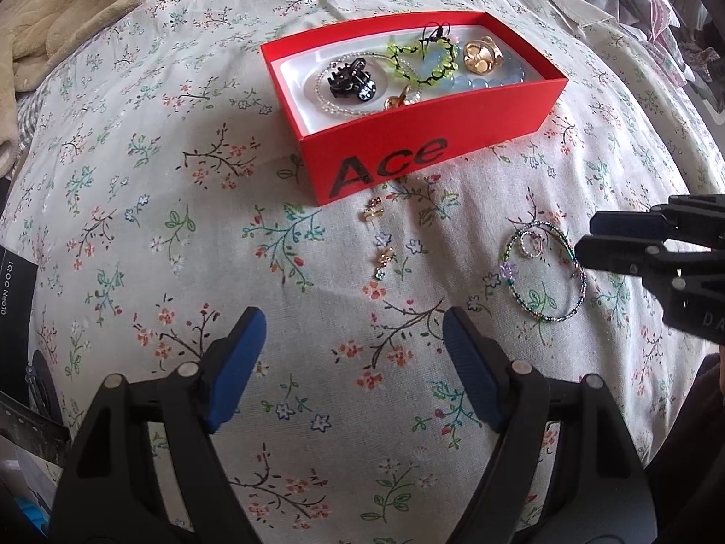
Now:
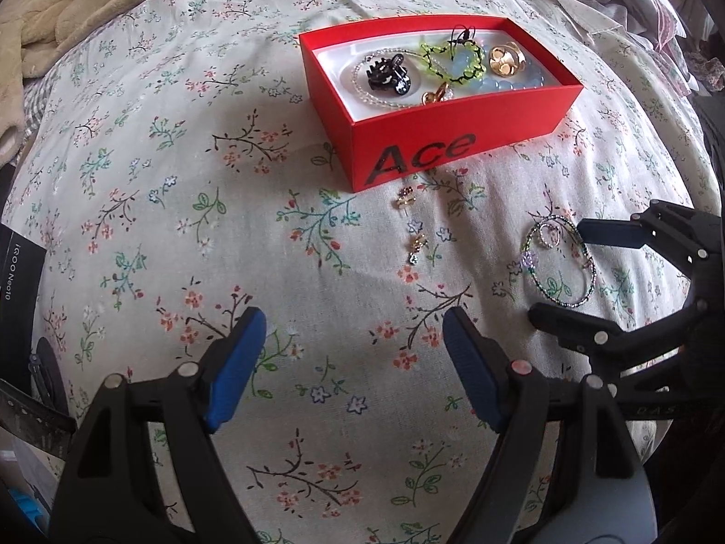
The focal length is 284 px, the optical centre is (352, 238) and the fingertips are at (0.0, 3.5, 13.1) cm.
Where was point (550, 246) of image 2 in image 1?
[531, 256]
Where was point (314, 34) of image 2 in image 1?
[277, 43]
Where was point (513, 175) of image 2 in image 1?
[491, 180]
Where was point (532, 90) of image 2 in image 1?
[508, 86]
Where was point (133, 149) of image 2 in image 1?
[113, 166]
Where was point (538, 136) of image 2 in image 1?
[521, 136]
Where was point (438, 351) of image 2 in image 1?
[405, 370]
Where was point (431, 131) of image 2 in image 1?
[396, 137]
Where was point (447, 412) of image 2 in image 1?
[414, 432]
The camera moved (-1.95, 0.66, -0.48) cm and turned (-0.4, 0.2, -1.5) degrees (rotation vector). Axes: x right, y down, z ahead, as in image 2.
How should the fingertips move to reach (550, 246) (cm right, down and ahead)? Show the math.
Match in image 1: (531, 256)
Lens distortion: too large to triangulate
Depth ≈ 14.3 cm
Right of the camera ≈ 12.2 cm
Down from the camera ≈ 0.5 cm
From the fingertips = (right, down, depth) - fingertips = (12.2, 0.5, 14.3) - (0.0, 3.5, 13.1) = (12.2, -3.0, 1.2) cm
Between the fingers? no
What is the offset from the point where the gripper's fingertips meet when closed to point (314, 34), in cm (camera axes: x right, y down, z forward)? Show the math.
Match in image 1: (277, 43)
Lens distortion: too large to triangulate
Depth ≈ 14.2 cm
Right of the camera ≈ -2.3 cm
Down from the camera ≈ -12.6 cm
From the fingertips = (right, down, depth) - fingertips = (-2.3, -12.6, 14.2) - (0.0, 3.5, 13.1) = (-2.3, -16.1, 1.1) cm
Between the fingers? no
